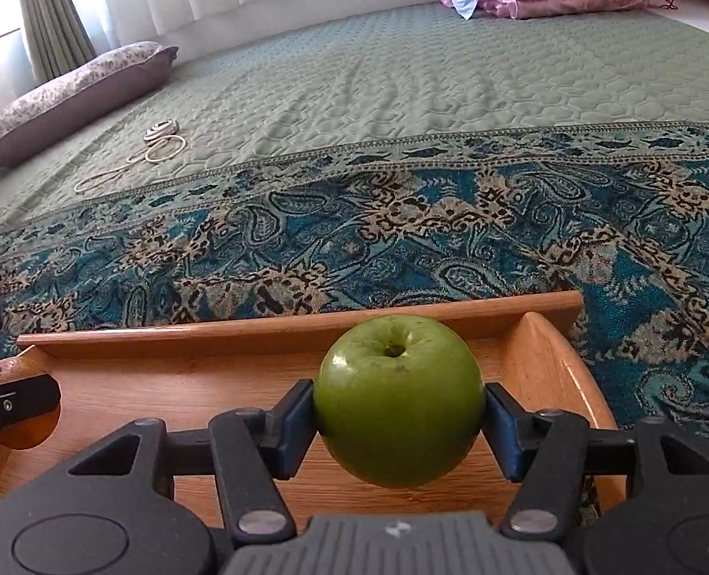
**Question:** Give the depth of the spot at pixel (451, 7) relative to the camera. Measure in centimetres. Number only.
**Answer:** 112.6

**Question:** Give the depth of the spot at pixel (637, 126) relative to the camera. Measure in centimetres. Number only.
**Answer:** 37.2

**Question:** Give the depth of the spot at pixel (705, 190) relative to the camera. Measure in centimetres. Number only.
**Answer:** 27.5

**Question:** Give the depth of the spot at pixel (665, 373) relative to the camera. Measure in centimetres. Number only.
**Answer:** 18.0

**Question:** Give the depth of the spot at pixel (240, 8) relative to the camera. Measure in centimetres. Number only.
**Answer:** 129.8

